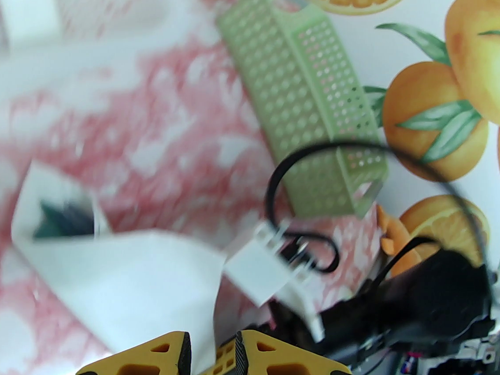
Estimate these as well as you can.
Input: Ignoring left-right and up-down, how far ahead of the fingers along the tool axis is the dark teal utensils near (53, 226)? (Unit: cm) Just the number.
Output: 8.8
Input: side-to-side offset of the dark teal utensils near (53, 226) from fingertips
(Unit: cm)
Output: left by 9.5
